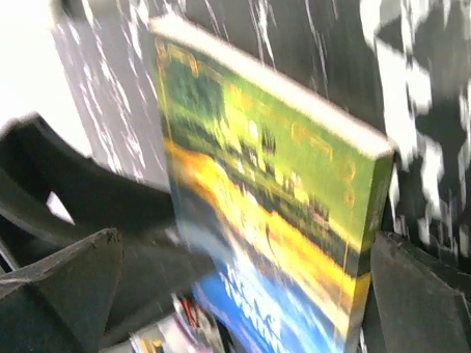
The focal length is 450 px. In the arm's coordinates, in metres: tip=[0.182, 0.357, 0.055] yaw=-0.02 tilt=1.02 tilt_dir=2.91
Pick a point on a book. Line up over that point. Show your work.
Book: pixel (279, 164)
Spot straight below the gripper: (316, 206)
Gap right in the image: about -0.022 m
Gap up in the image: about 0.006 m
Image right, in the arm's axes = (cos(yaw), sin(yaw)) = (cos(-0.02), sin(-0.02)) = (1.000, -0.020)
Image up, in the arm's axes = (-sin(yaw), cos(yaw)) = (0.020, 1.000)
Move = gap right * image right + gap up * image up = -0.022 * (1.000, -0.020) + 0.006 * (0.020, 1.000) = (-0.022, 0.006) m
Goal = tip + move = (0.182, 0.357) + (-0.022, 0.006) = (0.160, 0.363) m
Distance to move = sqrt((-0.022)^2 + 0.006^2) = 0.023 m
Lined up already (within 0.02 m)? 0.023 >= 0.02, so no
